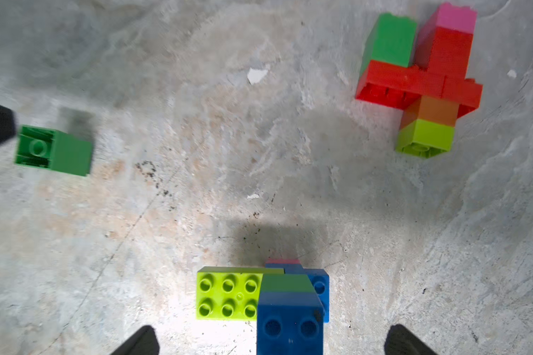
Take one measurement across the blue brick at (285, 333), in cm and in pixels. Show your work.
True span ≈ 3.1 cm
Opposite edges: (256, 333), (323, 335)
Apparent span = √((323 - 256)² + (335 - 333)²) = 67 px
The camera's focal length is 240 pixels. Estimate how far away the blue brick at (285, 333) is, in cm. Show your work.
Depth = focal length × true span / apparent span = 240 × 3.1 / 67 = 11.1 cm
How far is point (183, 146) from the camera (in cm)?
23.6
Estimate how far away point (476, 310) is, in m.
0.226
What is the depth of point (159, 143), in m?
0.236
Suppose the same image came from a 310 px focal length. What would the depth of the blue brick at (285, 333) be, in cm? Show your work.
Depth = focal length × true span / apparent span = 310 × 3.1 / 67 = 14.3 cm
